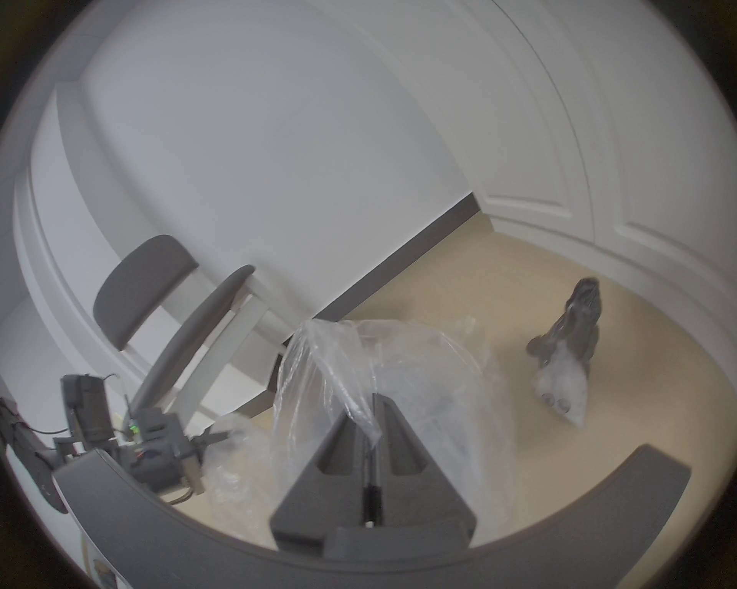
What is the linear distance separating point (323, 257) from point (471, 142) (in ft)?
2.14

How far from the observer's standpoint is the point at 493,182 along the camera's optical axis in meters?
0.43

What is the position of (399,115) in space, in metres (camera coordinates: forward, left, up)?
(0.587, -0.116, 0.677)

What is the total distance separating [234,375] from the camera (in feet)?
2.23

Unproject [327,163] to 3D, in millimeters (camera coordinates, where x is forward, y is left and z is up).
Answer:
(646, 153, 487)

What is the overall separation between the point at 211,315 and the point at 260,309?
0.09 metres

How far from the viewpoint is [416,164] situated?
0.68m

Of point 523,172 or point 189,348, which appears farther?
point 523,172

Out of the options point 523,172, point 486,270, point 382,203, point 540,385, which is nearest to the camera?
point 540,385

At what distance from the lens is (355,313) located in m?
0.88

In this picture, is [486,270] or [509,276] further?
[486,270]

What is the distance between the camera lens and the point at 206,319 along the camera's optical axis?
261 millimetres

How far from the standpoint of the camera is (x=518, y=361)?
12.41 inches

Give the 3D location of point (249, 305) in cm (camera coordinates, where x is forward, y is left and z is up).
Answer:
(33.5, 22.1, -2.0)

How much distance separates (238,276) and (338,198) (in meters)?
0.53

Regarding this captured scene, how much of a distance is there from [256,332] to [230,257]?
372mm

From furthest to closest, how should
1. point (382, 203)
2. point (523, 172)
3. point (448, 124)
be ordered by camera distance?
point (382, 203), point (448, 124), point (523, 172)

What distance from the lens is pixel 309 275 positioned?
0.83 metres

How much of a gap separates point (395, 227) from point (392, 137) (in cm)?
35.7

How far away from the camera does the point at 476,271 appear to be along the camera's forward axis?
564mm

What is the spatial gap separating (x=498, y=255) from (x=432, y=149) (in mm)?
489

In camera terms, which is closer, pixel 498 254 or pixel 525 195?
pixel 525 195

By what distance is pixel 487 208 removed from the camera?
54.7 centimetres
